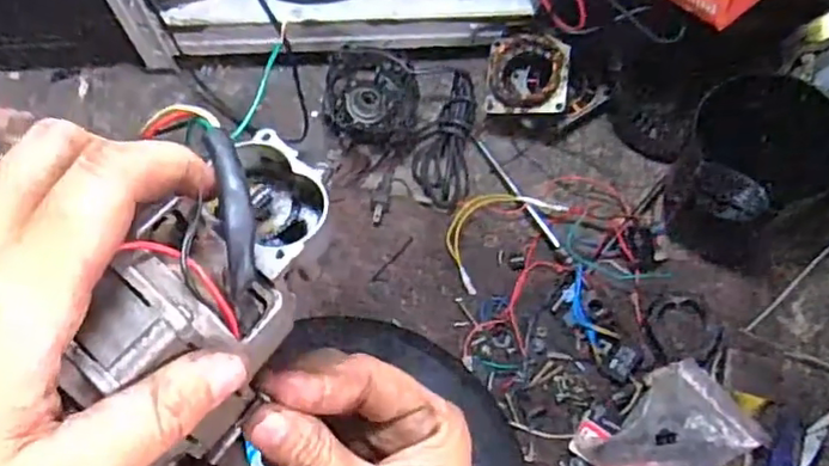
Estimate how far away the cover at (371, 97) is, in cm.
67.7
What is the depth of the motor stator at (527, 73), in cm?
66.8
